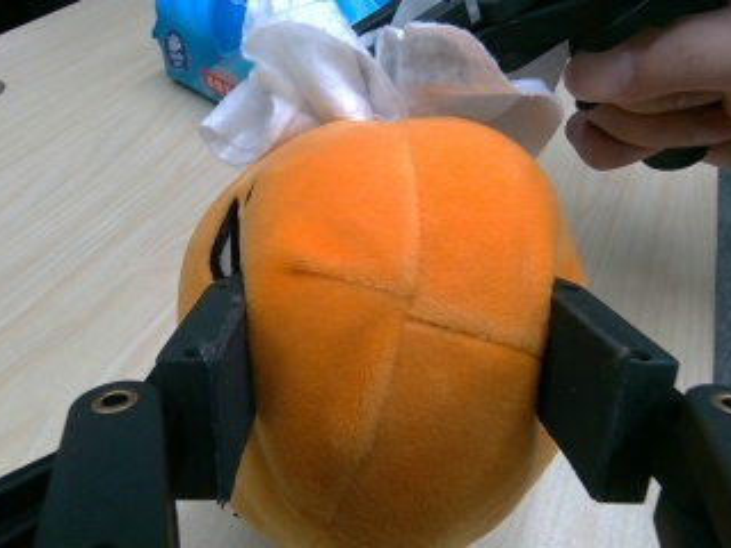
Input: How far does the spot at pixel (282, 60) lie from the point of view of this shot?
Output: Approximately 0.125 metres.
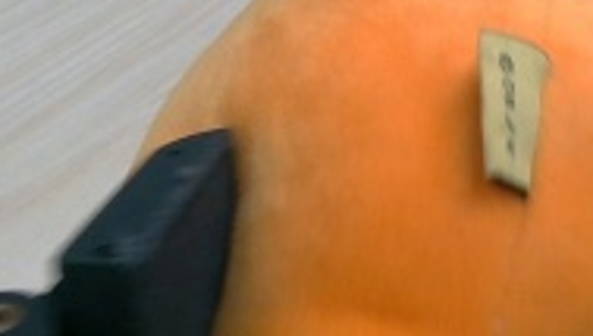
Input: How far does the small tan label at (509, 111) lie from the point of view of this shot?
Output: Approximately 0.080 metres.
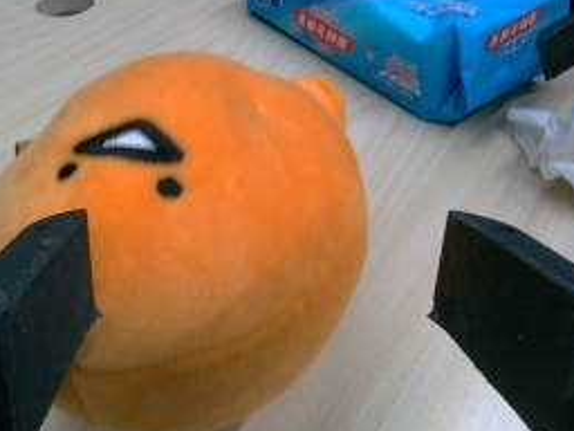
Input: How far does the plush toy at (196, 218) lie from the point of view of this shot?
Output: Approximately 0.112 metres.
